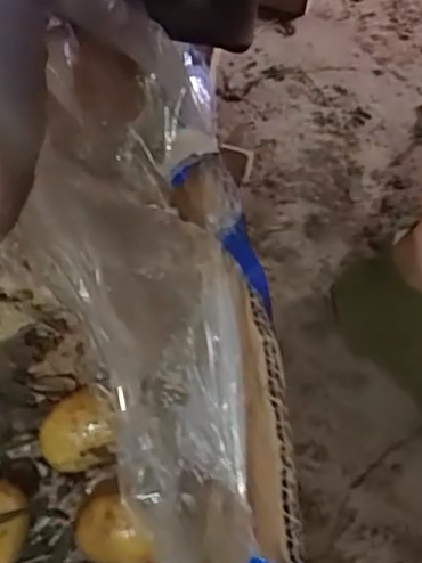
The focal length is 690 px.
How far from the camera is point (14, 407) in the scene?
19.71 inches

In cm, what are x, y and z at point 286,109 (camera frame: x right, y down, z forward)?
(6.9, -15.6, 60.8)

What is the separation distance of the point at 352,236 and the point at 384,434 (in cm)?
15.8

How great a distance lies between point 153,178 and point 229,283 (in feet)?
0.205

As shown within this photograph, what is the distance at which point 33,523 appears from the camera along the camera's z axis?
470 millimetres

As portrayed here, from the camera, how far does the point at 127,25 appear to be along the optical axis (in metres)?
0.307

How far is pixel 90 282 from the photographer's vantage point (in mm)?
422

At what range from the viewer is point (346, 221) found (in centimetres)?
55.8

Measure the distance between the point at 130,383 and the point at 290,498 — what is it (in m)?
0.208

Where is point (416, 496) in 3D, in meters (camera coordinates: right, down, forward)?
(0.143, 0.148, 0.483)

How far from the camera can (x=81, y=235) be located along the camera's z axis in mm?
409

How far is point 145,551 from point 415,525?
0.602 feet

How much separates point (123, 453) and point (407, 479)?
207 millimetres

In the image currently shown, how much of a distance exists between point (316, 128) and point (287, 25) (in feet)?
0.374

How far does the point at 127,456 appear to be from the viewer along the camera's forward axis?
1.395 feet

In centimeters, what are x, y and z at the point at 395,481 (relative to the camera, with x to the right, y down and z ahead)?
(13.0, 13.9, 48.8)

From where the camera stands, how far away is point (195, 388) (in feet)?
0.870

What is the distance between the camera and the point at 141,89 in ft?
0.981
